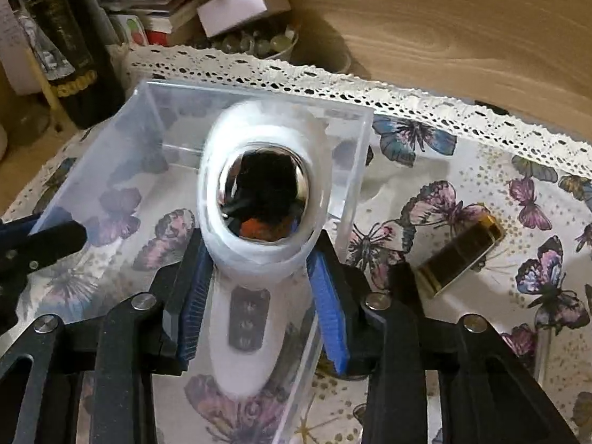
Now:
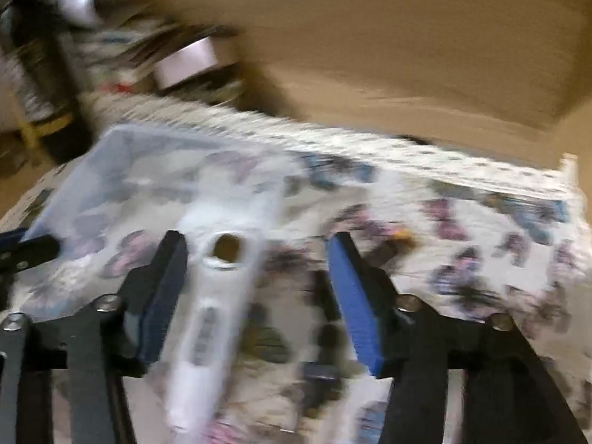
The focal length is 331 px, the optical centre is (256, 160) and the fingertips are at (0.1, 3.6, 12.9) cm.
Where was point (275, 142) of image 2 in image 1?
[341, 102]
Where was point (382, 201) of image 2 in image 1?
[465, 178]
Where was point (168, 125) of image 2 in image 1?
[211, 81]
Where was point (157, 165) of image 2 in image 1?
[200, 128]
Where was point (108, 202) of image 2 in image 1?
[142, 173]
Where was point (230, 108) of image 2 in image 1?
[283, 61]
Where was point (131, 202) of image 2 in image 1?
[169, 174]
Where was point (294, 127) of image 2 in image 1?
[361, 85]
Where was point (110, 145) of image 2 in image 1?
[142, 105]
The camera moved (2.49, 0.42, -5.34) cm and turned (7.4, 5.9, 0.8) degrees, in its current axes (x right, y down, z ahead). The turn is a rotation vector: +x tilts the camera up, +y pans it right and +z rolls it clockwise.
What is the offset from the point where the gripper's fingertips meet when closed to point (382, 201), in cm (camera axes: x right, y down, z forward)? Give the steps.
Match in image 1: (465, 178)
Lens distortion: too large to triangulate
Estimated depth ≈ 29.1 cm
Right of the camera ≈ 11.8 cm
Down from the camera ≈ 3.8 cm
Offset = (right, down, depth) − fingertips = (11.8, 3.8, 29.1) − (0.1, 3.6, 12.9) = (11.7, 0.2, 16.2) cm
Is that point where the fingertips would close? no
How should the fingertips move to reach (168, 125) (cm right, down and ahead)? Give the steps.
Match in image 1: (211, 81)
Lens distortion: small
With the camera's turn undone = (211, 81) rotated by (-7.4, -5.9, -0.8) degrees = (176, 125)
Parallax in x = 176 − 168 = 8 px, too small to triangulate
Estimated depth ≈ 36.3 cm
Right of the camera ≈ -9.9 cm
Down from the camera ≈ -3.9 cm
Offset = (right, down, depth) − fingertips = (-9.9, -3.9, 36.3) − (0.1, 3.6, 12.9) = (-10.0, -7.5, 23.4) cm
Is that point where the fingertips would close? no
